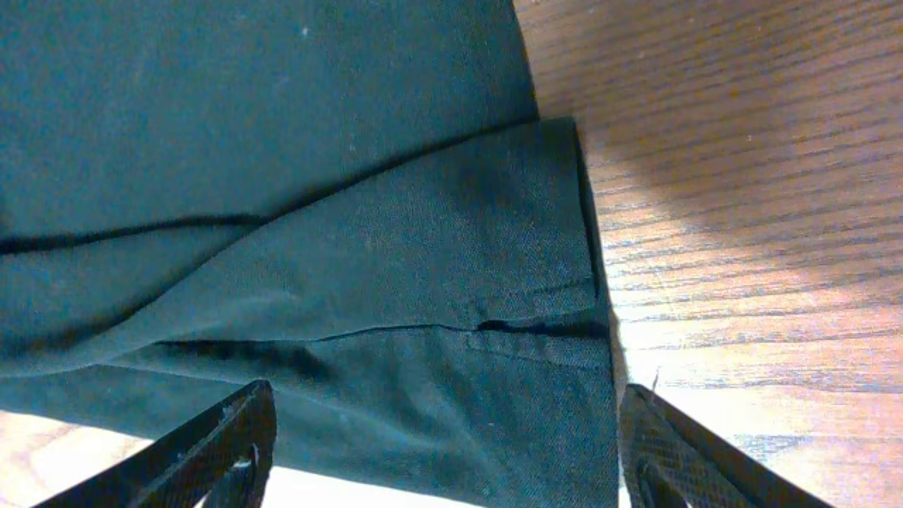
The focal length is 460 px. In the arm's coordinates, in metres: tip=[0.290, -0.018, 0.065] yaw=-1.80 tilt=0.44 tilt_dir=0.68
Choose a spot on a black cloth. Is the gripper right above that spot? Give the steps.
Black cloth: pixel (268, 227)
Where the gripper would land: (522, 314)
Offset right in the picture ~ -0.111 m
Offset up in the picture ~ 0.026 m
Picture right, in the arm's axes = (cos(yaw), sin(yaw)) = (cos(-1.80), sin(-1.80)) = (-0.227, -0.974)
Picture up, in the arm's axes = (-sin(yaw), cos(yaw)) = (0.974, -0.227)
Move = offset right * picture right + offset up * picture up = -0.111 * (-0.227, -0.974) + 0.026 * (0.974, -0.227) = (0.051, 0.102) m
New position = tip + move = (0.290, -0.018) + (0.051, 0.102) = (0.341, 0.084) m
Length of the move = sqrt(0.051**2 + 0.102**2) = 0.114 m
Lined up (within 0.02 m)? 0.114 >= 0.02, so no
